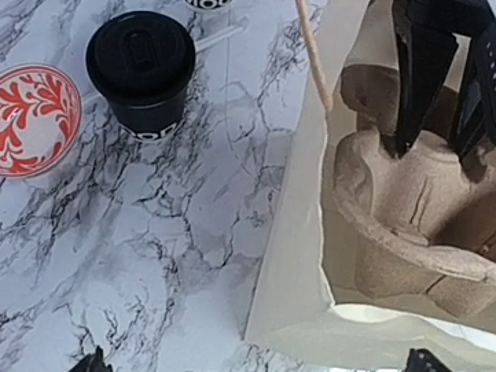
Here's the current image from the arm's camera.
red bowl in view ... YES
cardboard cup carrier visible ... YES
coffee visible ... YES
